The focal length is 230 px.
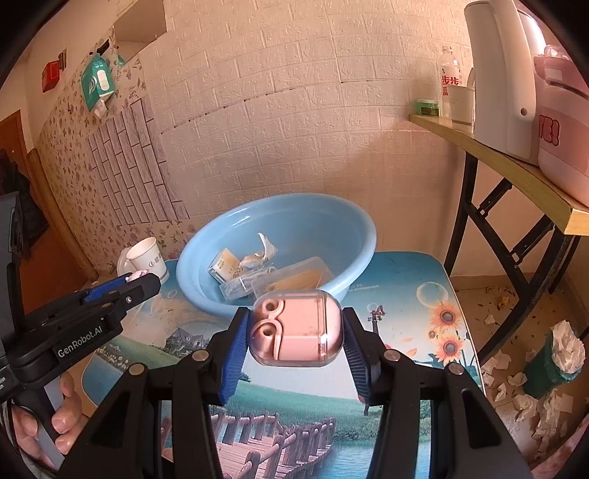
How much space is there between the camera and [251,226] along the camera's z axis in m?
0.382

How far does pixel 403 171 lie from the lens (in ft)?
2.068

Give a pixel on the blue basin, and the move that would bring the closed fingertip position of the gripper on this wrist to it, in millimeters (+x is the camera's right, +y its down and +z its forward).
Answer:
(363, 228), offset (83, -66, 139)

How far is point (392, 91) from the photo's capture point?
481mm

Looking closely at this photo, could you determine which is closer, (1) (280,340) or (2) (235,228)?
(1) (280,340)

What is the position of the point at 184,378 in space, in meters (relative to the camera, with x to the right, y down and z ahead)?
(-0.038, 0.043, 0.062)

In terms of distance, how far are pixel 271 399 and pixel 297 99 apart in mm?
710

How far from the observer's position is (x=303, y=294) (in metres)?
0.115

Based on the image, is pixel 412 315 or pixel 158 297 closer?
pixel 412 315

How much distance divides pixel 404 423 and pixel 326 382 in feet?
0.624

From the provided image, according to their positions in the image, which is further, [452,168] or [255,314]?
[452,168]

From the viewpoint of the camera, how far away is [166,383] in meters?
0.062

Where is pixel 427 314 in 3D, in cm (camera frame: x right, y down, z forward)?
(17.3, 7.9, 25.0)

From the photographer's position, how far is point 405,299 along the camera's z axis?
278mm

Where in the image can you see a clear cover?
[296,328]

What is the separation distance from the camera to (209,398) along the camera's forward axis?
6.2cm

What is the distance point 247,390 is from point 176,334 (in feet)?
0.500

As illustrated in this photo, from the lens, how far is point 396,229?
766mm

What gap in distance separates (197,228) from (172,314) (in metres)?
0.712
